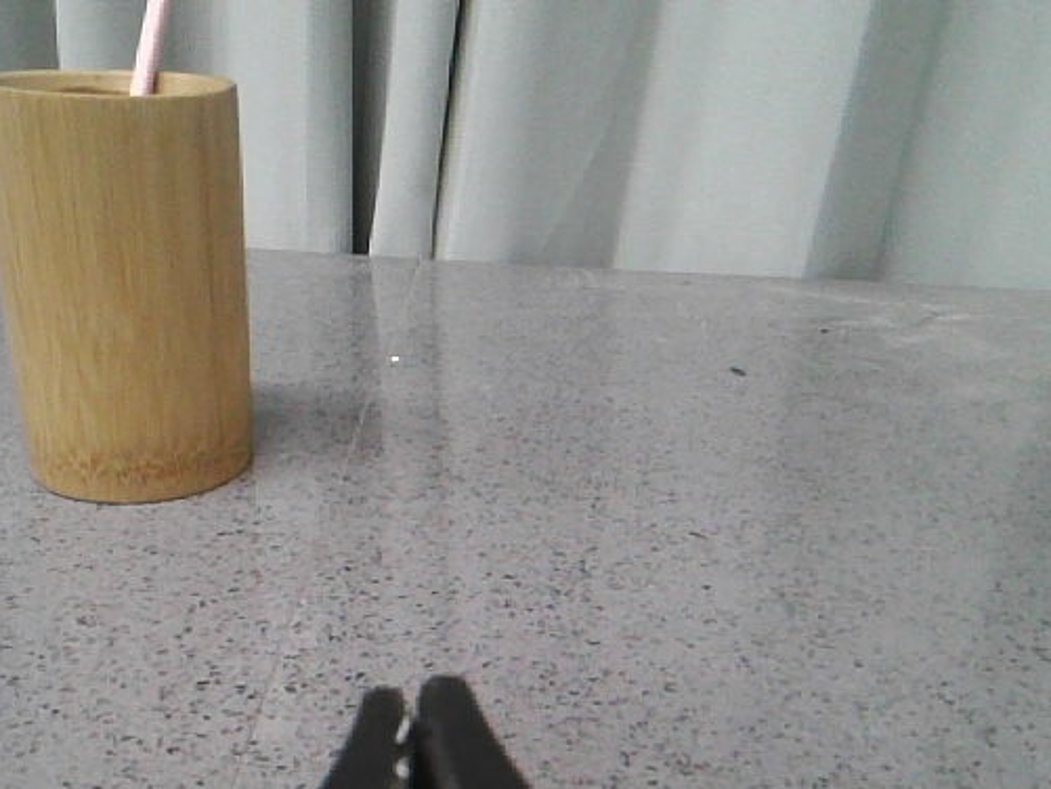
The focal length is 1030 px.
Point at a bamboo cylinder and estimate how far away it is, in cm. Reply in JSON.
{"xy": [118, 284], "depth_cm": 30.6}
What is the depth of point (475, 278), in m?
0.620
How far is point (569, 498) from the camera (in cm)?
36.1
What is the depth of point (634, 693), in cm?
26.1
